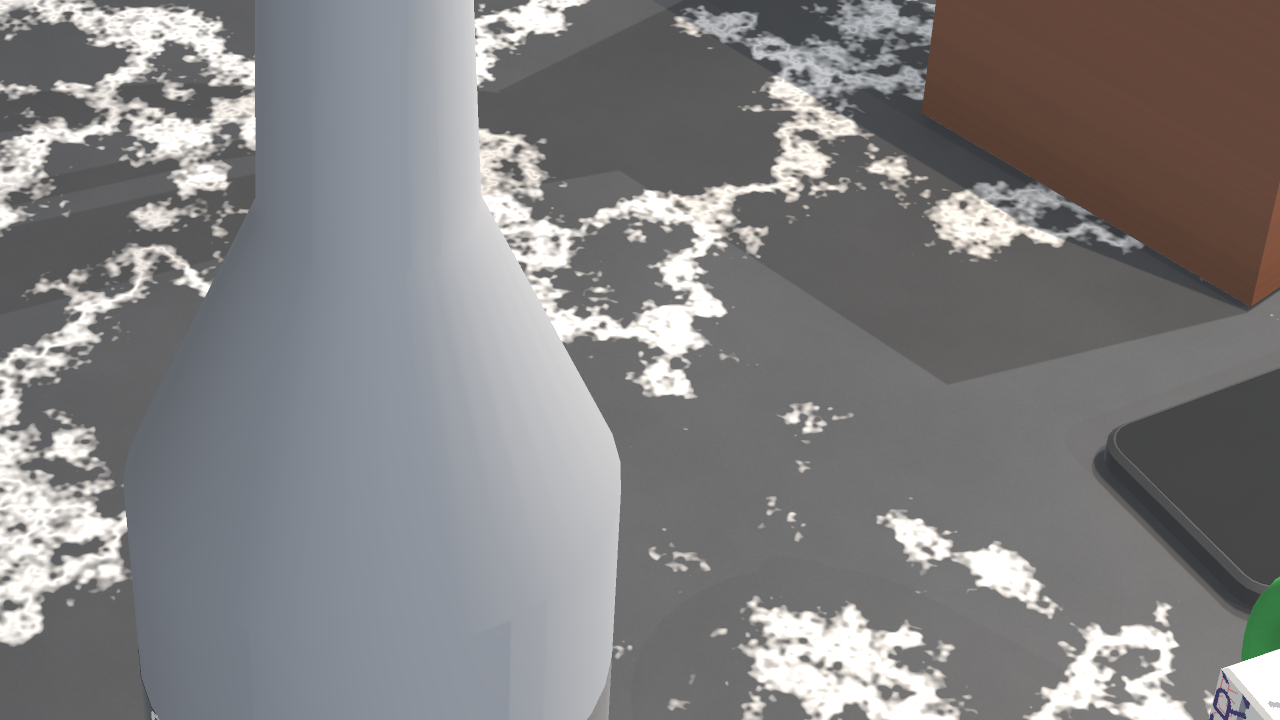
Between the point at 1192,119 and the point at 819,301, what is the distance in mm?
111

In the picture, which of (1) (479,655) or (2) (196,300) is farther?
(2) (196,300)

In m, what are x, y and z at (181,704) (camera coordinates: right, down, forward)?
(-0.070, 0.052, 0.438)

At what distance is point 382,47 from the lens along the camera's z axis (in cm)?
37.6

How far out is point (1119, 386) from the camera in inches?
29.81

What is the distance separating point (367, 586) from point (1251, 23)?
1.317 feet

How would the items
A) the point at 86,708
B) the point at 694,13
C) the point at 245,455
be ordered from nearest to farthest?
the point at 245,455 < the point at 86,708 < the point at 694,13

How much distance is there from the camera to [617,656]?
673mm

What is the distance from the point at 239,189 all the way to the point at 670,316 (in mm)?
130

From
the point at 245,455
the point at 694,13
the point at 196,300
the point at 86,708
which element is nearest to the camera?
the point at 245,455

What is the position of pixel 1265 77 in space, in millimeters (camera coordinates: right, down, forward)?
(162, -73, 744)

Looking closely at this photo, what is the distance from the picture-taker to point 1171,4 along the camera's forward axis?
757mm

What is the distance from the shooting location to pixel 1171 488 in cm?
71.5

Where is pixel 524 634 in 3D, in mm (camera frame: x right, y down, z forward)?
(-17, 40, 423)

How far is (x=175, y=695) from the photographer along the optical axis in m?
0.438

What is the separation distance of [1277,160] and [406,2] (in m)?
0.428

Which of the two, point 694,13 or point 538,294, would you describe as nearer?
point 538,294

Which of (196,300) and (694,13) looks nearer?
(196,300)

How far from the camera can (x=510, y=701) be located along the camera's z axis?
430 mm

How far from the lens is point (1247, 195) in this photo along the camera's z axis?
0.766 metres

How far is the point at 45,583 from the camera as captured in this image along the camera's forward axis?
2.241ft

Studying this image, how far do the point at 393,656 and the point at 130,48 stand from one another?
0.478 metres

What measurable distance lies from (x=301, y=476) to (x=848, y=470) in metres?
0.336
